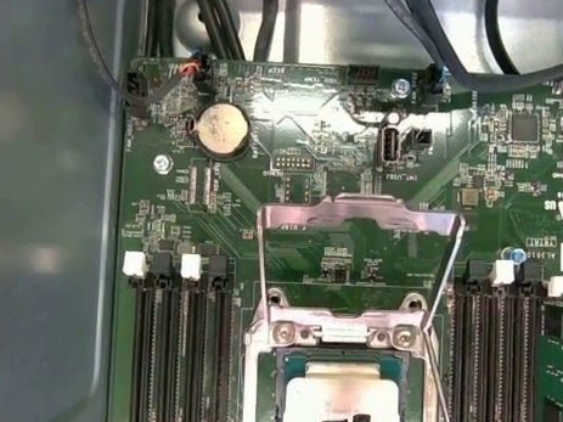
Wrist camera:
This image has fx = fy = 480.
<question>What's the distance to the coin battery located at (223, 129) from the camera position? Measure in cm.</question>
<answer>18.7 cm</answer>
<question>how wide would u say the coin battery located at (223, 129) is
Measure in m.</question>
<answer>0.021 m</answer>
